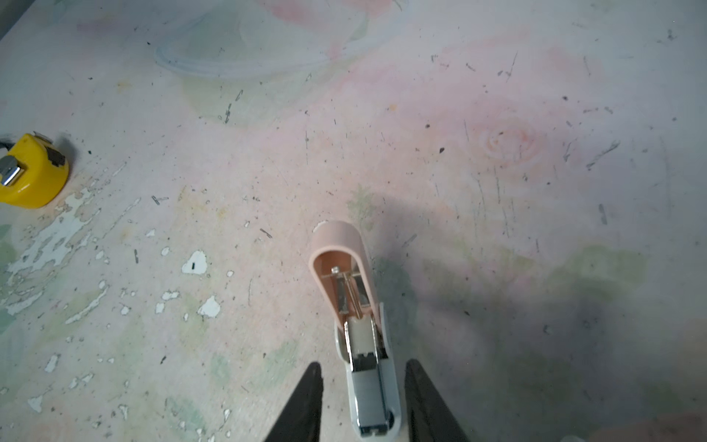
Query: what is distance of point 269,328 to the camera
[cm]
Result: 16.4 cm
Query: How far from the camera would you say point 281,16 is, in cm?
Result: 25.5 cm
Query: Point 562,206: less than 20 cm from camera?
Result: yes
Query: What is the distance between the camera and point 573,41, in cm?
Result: 18.8 cm
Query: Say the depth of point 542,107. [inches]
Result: 6.9 in
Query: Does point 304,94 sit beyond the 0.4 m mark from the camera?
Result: no
